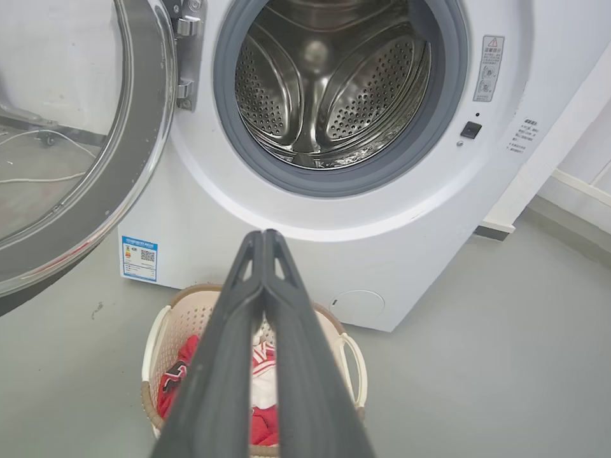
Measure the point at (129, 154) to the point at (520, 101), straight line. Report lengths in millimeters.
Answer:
around 497 mm
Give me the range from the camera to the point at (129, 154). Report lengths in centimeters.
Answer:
around 31.0 cm
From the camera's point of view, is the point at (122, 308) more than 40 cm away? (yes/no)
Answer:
yes
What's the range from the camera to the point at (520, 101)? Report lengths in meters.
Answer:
around 0.434 m
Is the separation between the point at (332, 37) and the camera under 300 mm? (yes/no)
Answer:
no
